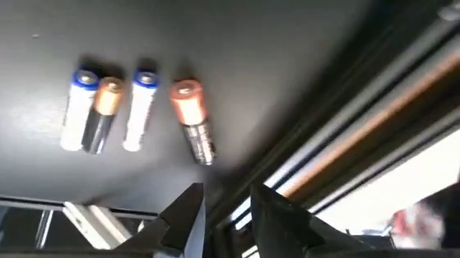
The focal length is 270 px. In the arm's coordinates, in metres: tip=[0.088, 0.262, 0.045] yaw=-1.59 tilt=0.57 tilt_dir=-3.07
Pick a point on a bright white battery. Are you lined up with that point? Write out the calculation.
Bright white battery: pixel (84, 85)
Going straight down, the gripper lands at: (214, 114)
Offset right in the image ≈ -0.053 m
Offset up in the image ≈ 0.032 m
Image right, in the arm's axes = (cos(yaw), sin(yaw)) = (cos(-1.59), sin(-1.59)) = (-0.019, -1.000)
Image up, in the arm's axes = (-sin(yaw), cos(yaw)) = (1.000, -0.019)
Move = offset right × image right + offset up × image up = -0.053 × (-0.019, -1.000) + 0.032 × (1.000, -0.019) = (0.033, 0.052) m
New position = tip + move = (0.088, 0.262) + (0.033, 0.052) = (0.121, 0.314) m
Length of the move = √(0.033² + 0.052²) = 0.062 m
Lined up (within 0.02 m)? 0.062 ≥ 0.02, so no
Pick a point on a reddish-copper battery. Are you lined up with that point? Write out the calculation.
Reddish-copper battery: pixel (186, 89)
Going straight down, the gripper lands at: (214, 114)
Offset right in the image ≈ -0.013 m
Offset up in the image ≈ 0.021 m
Image right, in the arm's axes = (cos(yaw), sin(yaw)) = (cos(-1.59), sin(-1.59)) = (-0.019, -1.000)
Image up, in the arm's axes = (-sin(yaw), cos(yaw)) = (1.000, -0.019)
Move = offset right × image right + offset up × image up = -0.013 × (-0.019, -1.000) + 0.021 × (1.000, -0.019) = (0.021, 0.013) m
New position = tip + move = (0.088, 0.262) + (0.021, 0.013) = (0.109, 0.275) m
Length of the move = √(0.021² + 0.013²) = 0.025 m
Lined up (within 0.02 m)? 0.025 ≥ 0.02, so no
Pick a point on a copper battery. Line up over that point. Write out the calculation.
Copper battery: pixel (108, 97)
Going straight down, the gripper lands at: (214, 114)
Offset right in the image ≈ -0.046 m
Offset up in the image ≈ 0.026 m
Image right, in the arm's axes = (cos(yaw), sin(yaw)) = (cos(-1.59), sin(-1.59)) = (-0.019, -1.000)
Image up, in the arm's axes = (-sin(yaw), cos(yaw)) = (1.000, -0.019)
Move = offset right × image right + offset up × image up = -0.046 × (-0.019, -1.000) + 0.026 × (1.000, -0.019) = (0.027, 0.046) m
New position = tip + move = (0.088, 0.262) + (0.027, 0.046) = (0.115, 0.308) m
Length of the move = √(0.027² + 0.046²) = 0.053 m
Lined up before moving (within 0.02 m)? 0.053 ≥ 0.02, so no
